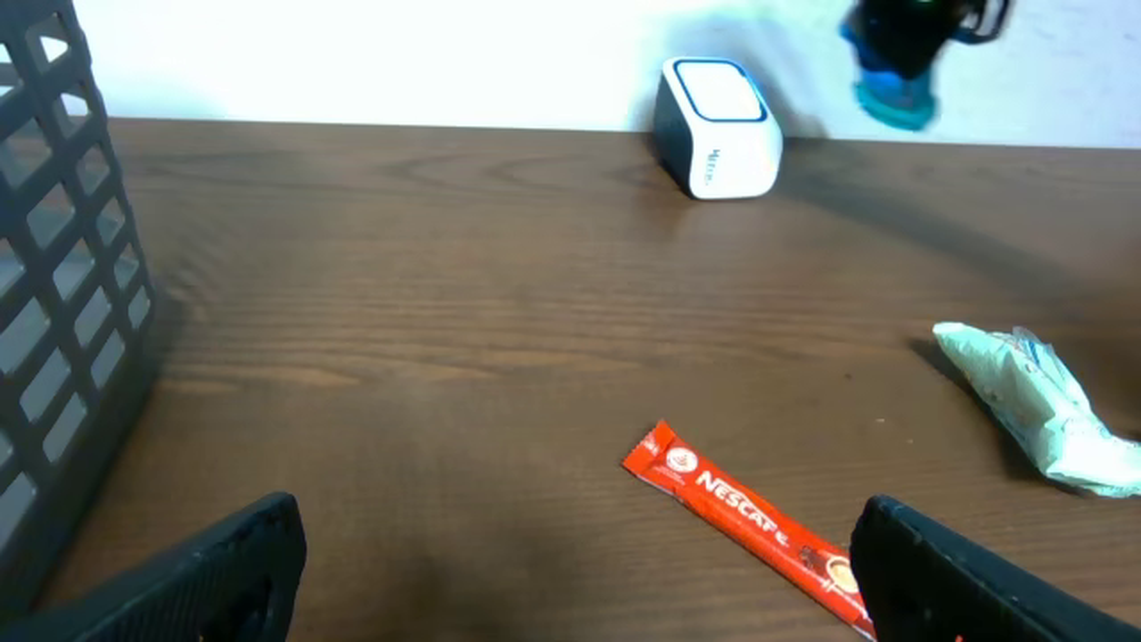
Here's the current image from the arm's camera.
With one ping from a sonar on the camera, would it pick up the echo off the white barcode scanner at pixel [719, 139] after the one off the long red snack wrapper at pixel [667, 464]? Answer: Yes
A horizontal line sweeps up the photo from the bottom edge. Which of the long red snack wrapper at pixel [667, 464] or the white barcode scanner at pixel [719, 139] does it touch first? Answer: The long red snack wrapper
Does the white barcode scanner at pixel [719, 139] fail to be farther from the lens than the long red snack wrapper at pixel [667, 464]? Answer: No
